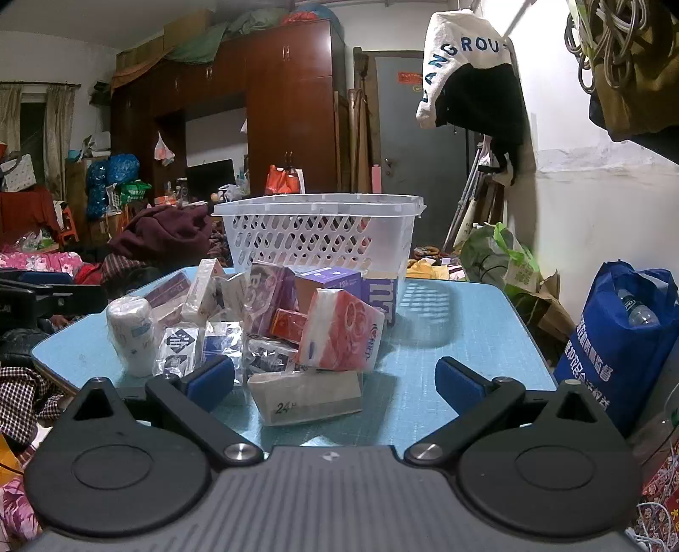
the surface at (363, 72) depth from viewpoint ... 251.8 cm
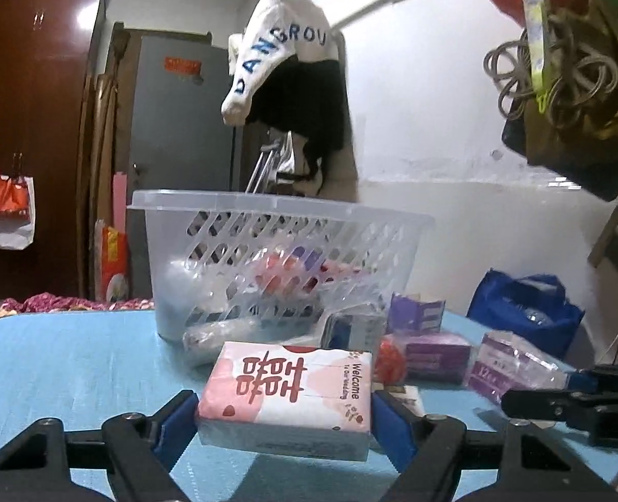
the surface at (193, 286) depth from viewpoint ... 30.4 cm
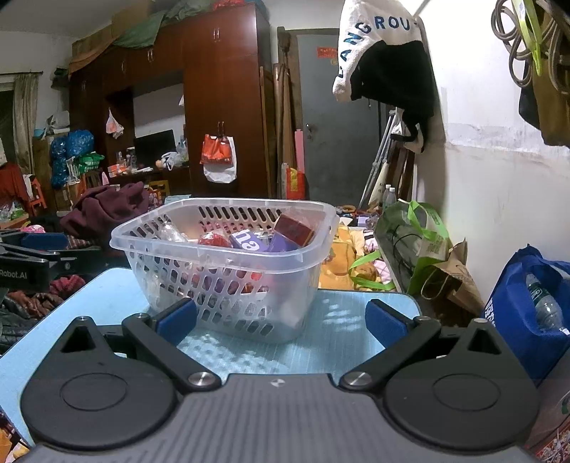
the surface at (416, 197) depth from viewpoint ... 138.7 cm
